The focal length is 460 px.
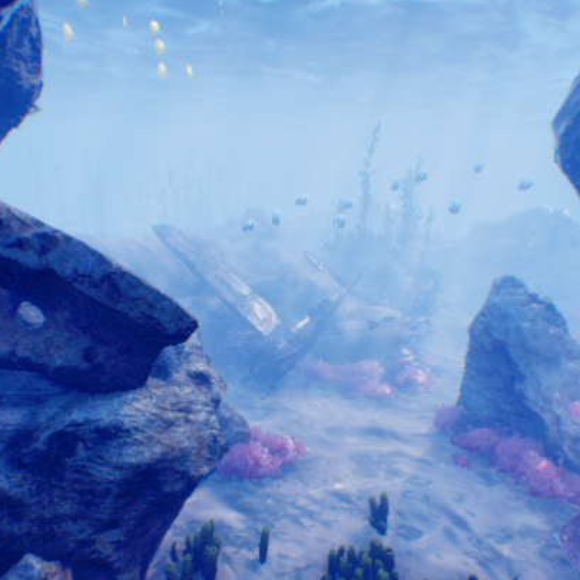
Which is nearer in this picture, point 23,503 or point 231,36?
point 23,503

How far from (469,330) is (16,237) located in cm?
984

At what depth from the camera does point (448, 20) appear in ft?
74.5

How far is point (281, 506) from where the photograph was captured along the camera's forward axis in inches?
310

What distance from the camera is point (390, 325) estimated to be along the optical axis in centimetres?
1779

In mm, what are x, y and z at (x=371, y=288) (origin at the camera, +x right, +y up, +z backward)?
(4584, -101, -26124)

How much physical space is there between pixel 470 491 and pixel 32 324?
8231mm

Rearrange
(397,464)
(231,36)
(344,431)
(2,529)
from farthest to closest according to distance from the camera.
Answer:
(231,36)
(344,431)
(397,464)
(2,529)

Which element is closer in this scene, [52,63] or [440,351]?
[440,351]

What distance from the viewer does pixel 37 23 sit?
25.4 ft

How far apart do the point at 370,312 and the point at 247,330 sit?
5662mm

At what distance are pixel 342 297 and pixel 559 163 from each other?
36.9 feet

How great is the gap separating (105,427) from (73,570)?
149 centimetres

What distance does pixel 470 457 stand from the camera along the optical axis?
9.72 metres

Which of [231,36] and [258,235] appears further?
[258,235]

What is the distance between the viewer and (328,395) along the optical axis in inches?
564

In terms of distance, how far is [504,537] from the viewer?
7.29 m

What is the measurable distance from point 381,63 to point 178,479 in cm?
3037

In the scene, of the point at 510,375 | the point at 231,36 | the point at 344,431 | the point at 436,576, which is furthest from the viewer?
the point at 231,36

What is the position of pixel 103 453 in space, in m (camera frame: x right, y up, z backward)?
(-2.00, -1.77, -4.69)

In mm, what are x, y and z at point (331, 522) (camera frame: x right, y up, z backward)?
(733, -4103, -7576)

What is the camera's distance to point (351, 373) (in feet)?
50.8

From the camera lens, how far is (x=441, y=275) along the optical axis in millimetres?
31540
